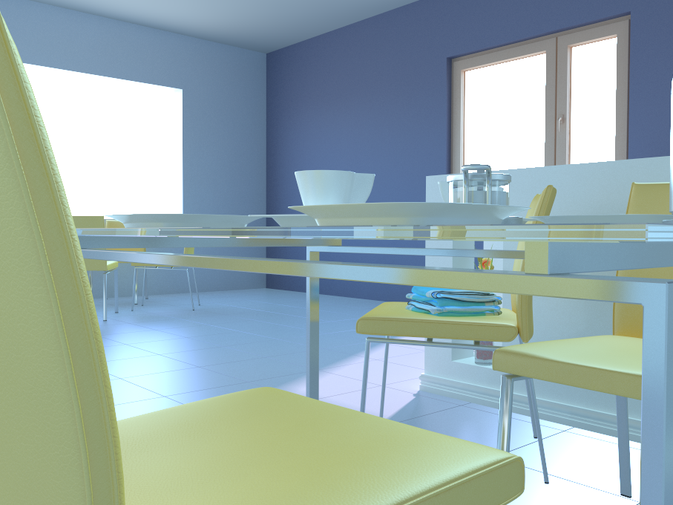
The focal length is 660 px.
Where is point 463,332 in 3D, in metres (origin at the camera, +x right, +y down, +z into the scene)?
(0.30, 0.19, 1.56)

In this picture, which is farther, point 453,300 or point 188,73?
point 188,73

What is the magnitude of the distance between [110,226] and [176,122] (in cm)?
132

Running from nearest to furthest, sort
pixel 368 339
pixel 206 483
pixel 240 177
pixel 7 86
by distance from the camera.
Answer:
pixel 7 86 < pixel 206 483 < pixel 368 339 < pixel 240 177

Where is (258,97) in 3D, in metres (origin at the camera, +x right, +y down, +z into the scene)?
(-0.82, -1.64, 6.98)

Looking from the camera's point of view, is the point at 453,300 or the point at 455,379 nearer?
the point at 453,300

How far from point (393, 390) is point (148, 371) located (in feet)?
3.49

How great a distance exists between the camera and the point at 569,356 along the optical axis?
1094 mm

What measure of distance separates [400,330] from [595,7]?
11.5 feet

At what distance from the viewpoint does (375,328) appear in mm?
1602

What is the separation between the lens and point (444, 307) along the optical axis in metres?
1.64

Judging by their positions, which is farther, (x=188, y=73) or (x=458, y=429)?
(x=188, y=73)

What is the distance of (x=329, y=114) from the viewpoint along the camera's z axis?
6252 mm

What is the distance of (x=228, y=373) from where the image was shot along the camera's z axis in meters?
2.77

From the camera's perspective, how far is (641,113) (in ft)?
13.1

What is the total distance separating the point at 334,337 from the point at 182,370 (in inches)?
43.4

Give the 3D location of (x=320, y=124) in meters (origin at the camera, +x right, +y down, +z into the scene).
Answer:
(-0.16, -1.24, 6.36)

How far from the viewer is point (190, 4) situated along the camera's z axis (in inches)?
219

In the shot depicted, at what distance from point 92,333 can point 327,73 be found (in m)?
6.17

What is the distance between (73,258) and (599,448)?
177 centimetres

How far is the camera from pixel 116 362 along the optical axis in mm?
3005

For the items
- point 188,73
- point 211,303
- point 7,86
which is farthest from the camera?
point 188,73

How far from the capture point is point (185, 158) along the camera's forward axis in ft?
21.2
